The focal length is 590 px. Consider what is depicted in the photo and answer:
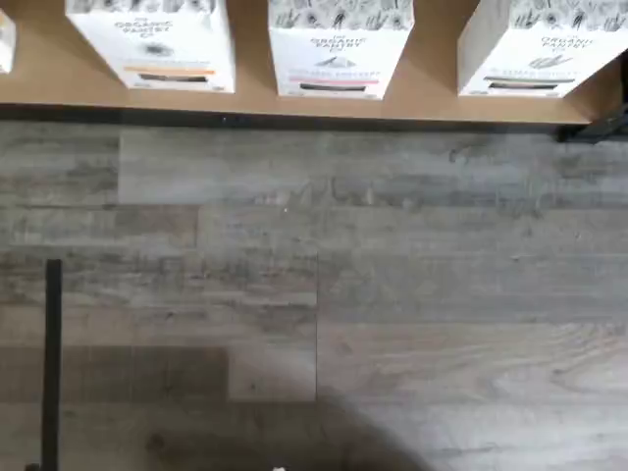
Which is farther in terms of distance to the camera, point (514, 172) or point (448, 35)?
point (514, 172)

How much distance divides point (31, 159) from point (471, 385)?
60.4 centimetres

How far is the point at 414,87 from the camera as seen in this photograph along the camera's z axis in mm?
682

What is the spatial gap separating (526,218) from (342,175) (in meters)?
0.236

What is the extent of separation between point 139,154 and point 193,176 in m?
0.071

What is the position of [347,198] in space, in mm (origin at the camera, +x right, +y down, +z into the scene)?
(32, -60, 740)

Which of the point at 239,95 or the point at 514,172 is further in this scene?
the point at 514,172

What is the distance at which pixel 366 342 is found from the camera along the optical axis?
2.370 feet

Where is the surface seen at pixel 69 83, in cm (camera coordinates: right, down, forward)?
(-28.3, -18.1, 66.6)

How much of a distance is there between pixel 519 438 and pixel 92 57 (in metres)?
0.666

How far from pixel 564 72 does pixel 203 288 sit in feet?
1.532

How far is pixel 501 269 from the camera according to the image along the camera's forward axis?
0.737m

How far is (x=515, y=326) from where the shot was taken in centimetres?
73.1

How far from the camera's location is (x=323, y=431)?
2.334ft

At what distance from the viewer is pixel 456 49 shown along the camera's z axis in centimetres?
68.4

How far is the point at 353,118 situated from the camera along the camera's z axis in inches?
26.96

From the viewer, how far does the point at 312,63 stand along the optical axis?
56.8 cm

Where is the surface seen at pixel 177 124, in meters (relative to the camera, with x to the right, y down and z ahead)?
(-0.179, -0.150, 0.732)

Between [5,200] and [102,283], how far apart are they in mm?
156

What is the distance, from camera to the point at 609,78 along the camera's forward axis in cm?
68.2

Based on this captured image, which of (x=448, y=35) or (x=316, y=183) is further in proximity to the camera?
(x=316, y=183)
